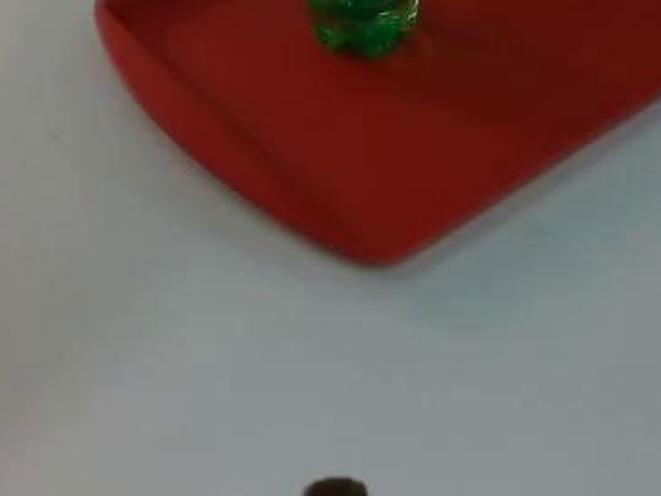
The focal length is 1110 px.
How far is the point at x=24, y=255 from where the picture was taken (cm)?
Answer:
Its depth is about 53.1 centimeters.
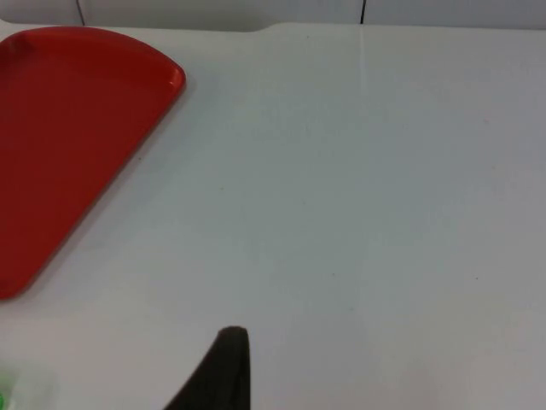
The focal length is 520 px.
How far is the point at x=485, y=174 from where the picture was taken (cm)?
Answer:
Its depth is about 53.5 centimeters.
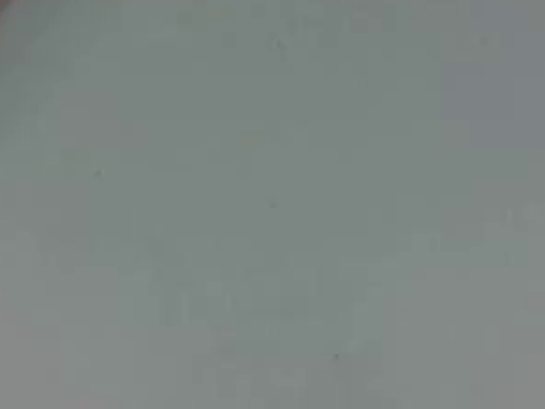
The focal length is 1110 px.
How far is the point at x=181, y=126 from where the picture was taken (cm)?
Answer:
Its depth is about 54.4 centimeters.
